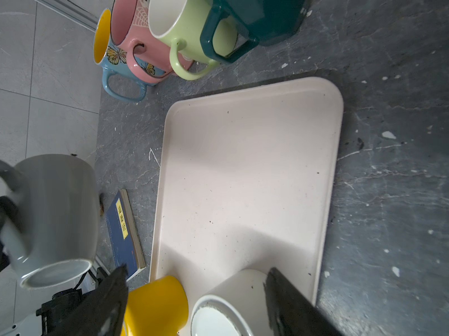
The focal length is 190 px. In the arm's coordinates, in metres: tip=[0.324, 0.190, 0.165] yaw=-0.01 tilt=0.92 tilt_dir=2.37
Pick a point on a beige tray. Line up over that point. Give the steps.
Beige tray: at (250, 148)
Going straight down, the gripper lands at: (294, 232)
Offset right in the picture ≈ -0.049 m
Offset up in the picture ≈ 0.093 m
Picture right, in the arm's axes = (cos(yaw), sin(yaw)) = (cos(-0.01), sin(-0.01)) = (1.000, -0.010)
Picture up, in the arm's axes = (-sin(yaw), cos(yaw)) = (0.010, 1.000)
Move = offset right * picture right + offset up * picture up = -0.049 * (1.000, -0.010) + 0.093 * (0.010, 1.000) = (-0.048, 0.093) m
New position = tip + move = (0.324, 0.190) + (-0.048, 0.093) = (0.276, 0.283) m
Distance to move = sqrt((-0.048)^2 + 0.093^2) = 0.105 m
Lined up to begin with (within 0.02 m)? 0.105 >= 0.02, so no
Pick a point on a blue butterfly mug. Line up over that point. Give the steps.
Blue butterfly mug: at (110, 56)
Going straight down, the gripper lands at: (294, 232)
Offset right in the picture ≈ -0.243 m
Offset up in the picture ≈ 0.249 m
Picture right, in the arm's axes = (cos(yaw), sin(yaw)) = (cos(-0.01), sin(-0.01)) = (1.000, -0.010)
Picture up, in the arm's axes = (-sin(yaw), cos(yaw)) = (0.010, 1.000)
Move = offset right * picture right + offset up * picture up = -0.243 * (1.000, -0.010) + 0.249 * (0.010, 1.000) = (-0.241, 0.251) m
New position = tip + move = (0.324, 0.190) + (-0.241, 0.251) = (0.083, 0.441) m
Distance to move = sqrt((-0.241)^2 + 0.251^2) = 0.348 m
Lined up to begin with (within 0.02 m)? 0.348 >= 0.02, so no
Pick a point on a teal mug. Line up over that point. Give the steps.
Teal mug: at (269, 21)
Going straight down, the gripper lands at: (294, 232)
Offset right in the picture ≈ 0.002 m
Offset up in the picture ≈ 0.195 m
Picture right, in the arm's axes = (cos(yaw), sin(yaw)) = (cos(-0.01), sin(-0.01)) = (1.000, -0.010)
Picture up, in the arm's axes = (-sin(yaw), cos(yaw)) = (0.010, 1.000)
Move = offset right * picture right + offset up * picture up = 0.002 * (1.000, -0.010) + 0.195 * (0.010, 1.000) = (0.004, 0.195) m
New position = tip + move = (0.324, 0.190) + (0.004, 0.195) = (0.328, 0.385) m
Distance to move = sqrt(0.004^2 + 0.195^2) = 0.195 m
Lined up to begin with (within 0.02 m)? 0.195 >= 0.02, so no
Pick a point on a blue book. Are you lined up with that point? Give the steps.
Blue book: at (119, 217)
Going straight down, the gripper lands at: (294, 232)
Offset right in the picture ≈ -0.404 m
Offset up in the picture ≈ -0.022 m, ignoring height (the point only appears above the landing spot because of the viewpoint)
Picture right, in the arm's axes = (cos(yaw), sin(yaw)) = (cos(-0.01), sin(-0.01)) = (1.000, -0.010)
Picture up, in the arm's axes = (-sin(yaw), cos(yaw)) = (0.010, 1.000)
Move = offset right * picture right + offset up * picture up = -0.404 * (1.000, -0.010) + (-0.022) * (0.010, 1.000) = (-0.404, -0.018) m
New position = tip + move = (0.324, 0.190) + (-0.404, -0.018) = (-0.080, 0.172) m
Distance to move = sqrt((-0.404)^2 + (-0.018)^2) = 0.404 m
Lined up (within 0.02 m)? 0.404 >= 0.02, so no
